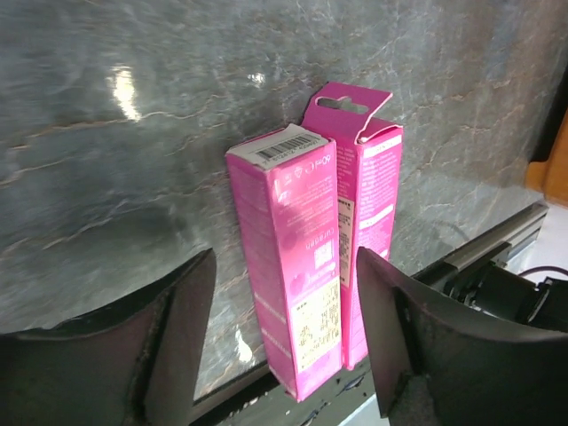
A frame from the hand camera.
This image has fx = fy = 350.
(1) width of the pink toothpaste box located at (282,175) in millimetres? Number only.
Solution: 46
